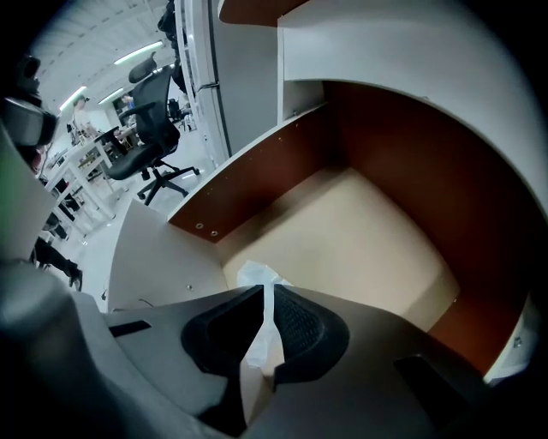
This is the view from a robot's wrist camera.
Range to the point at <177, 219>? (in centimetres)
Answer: The camera is 15.6 centimetres from the point at <177, 219>.
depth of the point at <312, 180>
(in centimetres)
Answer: Approximately 20.2 centimetres.
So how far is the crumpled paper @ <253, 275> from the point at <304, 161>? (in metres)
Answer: They're about 0.182 metres apart.
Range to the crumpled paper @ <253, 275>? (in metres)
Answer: 0.176 metres.
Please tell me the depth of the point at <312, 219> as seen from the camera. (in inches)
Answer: Approximately 6.9 inches.
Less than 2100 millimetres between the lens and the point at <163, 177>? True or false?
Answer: True.
